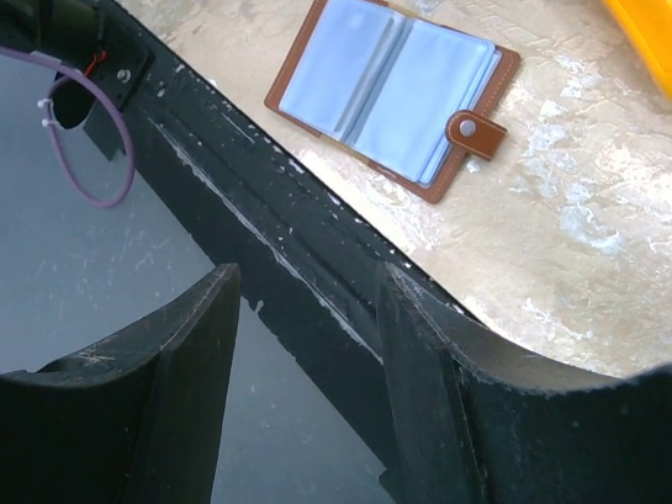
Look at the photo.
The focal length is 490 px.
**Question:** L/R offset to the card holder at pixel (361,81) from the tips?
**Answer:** 1.5 inches right

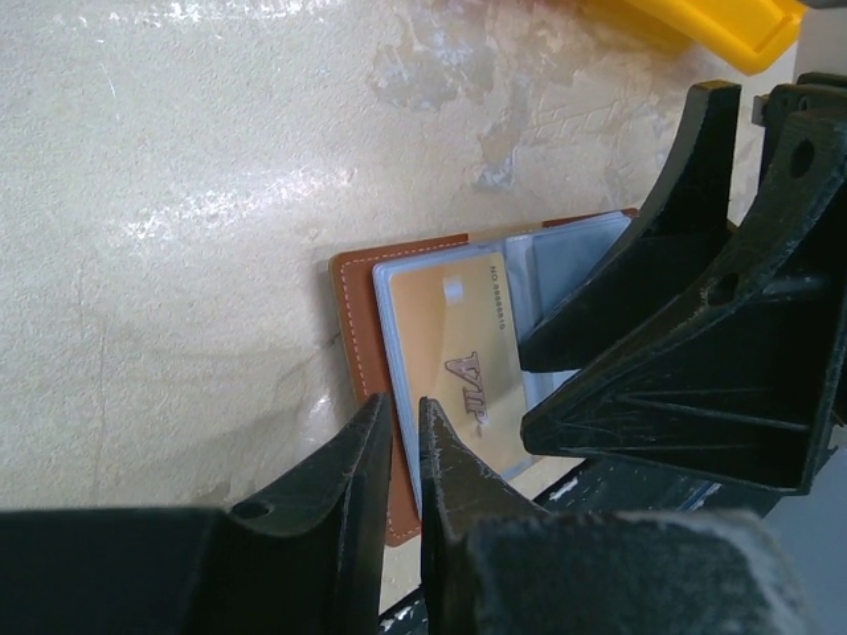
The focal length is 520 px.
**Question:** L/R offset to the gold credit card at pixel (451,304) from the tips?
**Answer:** 0.6 inches right

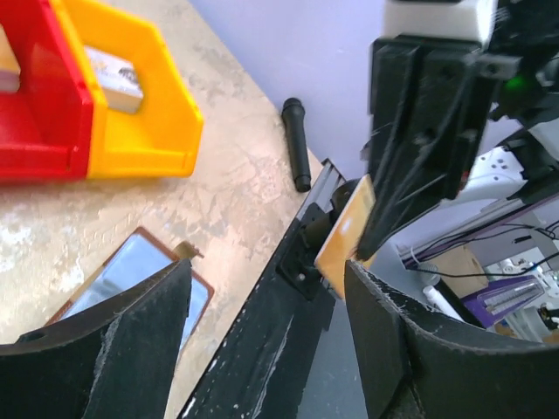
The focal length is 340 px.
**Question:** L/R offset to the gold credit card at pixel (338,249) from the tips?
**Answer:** 1.4 inches right

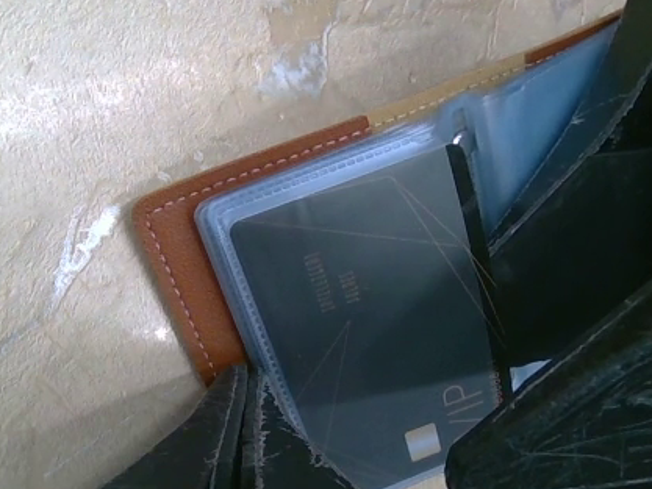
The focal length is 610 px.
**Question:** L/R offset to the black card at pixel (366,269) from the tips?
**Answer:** 1.1 inches right

